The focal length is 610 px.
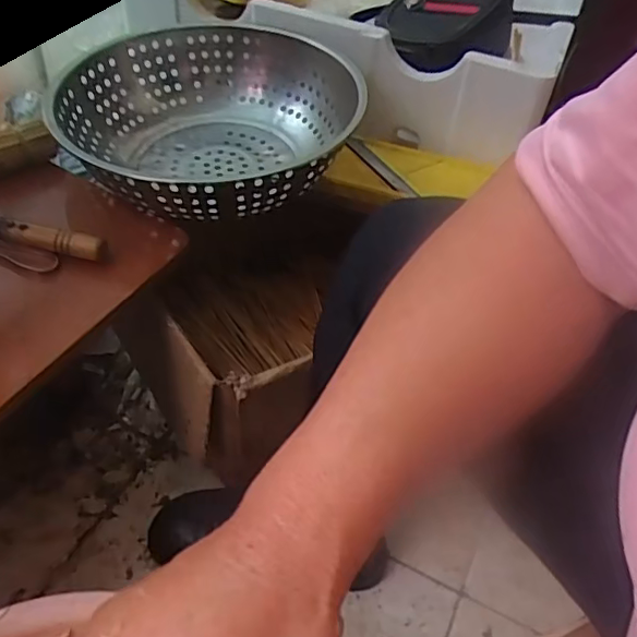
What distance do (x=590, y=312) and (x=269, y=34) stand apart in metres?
0.625

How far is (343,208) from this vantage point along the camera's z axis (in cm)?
76.3

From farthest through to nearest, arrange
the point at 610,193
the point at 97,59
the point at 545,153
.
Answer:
1. the point at 97,59
2. the point at 545,153
3. the point at 610,193

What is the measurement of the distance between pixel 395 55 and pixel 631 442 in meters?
0.605

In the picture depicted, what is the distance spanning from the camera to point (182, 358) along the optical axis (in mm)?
601

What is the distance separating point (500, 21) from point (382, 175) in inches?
10.24

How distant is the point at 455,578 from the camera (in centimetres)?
68.8

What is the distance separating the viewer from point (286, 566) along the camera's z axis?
203 millimetres

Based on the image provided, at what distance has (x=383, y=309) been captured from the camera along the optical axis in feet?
0.910

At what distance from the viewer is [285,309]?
83.0 cm

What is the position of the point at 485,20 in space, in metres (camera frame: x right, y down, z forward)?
(0.204, -0.364, 0.750)

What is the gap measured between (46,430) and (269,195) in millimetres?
424

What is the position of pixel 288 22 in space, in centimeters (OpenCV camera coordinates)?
(-3.6, -35.4, 73.5)

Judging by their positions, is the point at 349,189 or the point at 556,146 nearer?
the point at 556,146

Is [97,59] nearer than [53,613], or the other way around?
[53,613]

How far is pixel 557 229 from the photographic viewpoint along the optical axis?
26.0 cm

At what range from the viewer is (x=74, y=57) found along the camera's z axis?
2.992 ft

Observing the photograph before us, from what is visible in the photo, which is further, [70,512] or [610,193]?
[70,512]

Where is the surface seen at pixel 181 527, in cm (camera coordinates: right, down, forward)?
(-14.8, 22.7, 66.7)

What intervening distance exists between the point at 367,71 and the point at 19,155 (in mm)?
389

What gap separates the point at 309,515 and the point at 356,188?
561mm

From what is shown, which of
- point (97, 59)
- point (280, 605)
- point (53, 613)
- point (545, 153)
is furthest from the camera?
point (97, 59)

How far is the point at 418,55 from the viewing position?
71.4cm
